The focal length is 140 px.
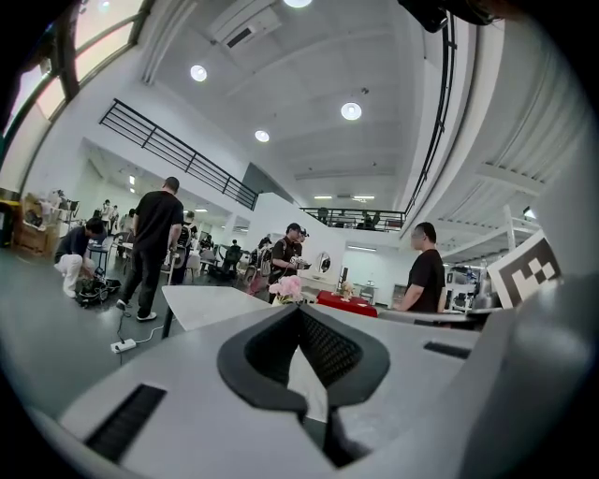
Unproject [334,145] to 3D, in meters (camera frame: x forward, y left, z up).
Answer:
(4.931, -1.446, 3.640)

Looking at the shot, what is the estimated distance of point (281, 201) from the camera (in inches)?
197.61

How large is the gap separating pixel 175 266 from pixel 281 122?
5.453 m

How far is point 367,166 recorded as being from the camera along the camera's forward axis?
216.46 inches

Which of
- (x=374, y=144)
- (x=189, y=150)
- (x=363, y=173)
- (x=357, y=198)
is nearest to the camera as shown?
(x=189, y=150)

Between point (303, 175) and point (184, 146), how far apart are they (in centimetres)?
559.4

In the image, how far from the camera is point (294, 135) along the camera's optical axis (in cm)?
480.7

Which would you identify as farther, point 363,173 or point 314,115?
point 363,173

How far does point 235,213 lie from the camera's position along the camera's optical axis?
4901 millimetres

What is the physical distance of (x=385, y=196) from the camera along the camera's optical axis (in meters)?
7.152

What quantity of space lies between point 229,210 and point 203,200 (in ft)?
3.152

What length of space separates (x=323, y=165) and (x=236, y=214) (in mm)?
4482

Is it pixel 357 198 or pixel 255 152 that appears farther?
pixel 357 198

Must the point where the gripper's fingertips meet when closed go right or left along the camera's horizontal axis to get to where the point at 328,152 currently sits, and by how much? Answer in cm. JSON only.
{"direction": "right", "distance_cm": 129.0}

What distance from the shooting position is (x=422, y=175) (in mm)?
2601

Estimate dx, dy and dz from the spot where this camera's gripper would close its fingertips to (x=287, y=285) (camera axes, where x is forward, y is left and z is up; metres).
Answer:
(0.450, 0.049, -0.145)

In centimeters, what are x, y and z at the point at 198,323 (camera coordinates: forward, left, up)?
(48.8, 43.2, -37.6)

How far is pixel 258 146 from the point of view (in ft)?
17.501

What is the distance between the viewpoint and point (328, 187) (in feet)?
25.486

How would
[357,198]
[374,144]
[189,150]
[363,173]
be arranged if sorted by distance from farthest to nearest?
[357,198] > [363,173] > [374,144] > [189,150]

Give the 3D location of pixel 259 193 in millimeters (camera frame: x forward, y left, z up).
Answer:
(6042, 1702, 1975)

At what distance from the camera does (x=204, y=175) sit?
3815 mm

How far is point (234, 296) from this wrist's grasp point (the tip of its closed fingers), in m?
1.074

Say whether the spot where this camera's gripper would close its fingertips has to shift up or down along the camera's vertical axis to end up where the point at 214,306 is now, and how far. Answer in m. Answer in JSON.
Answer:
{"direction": "down", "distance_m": 0.352}

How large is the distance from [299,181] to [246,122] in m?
4.192

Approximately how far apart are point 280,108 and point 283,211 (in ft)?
11.735

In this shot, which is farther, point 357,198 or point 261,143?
point 357,198
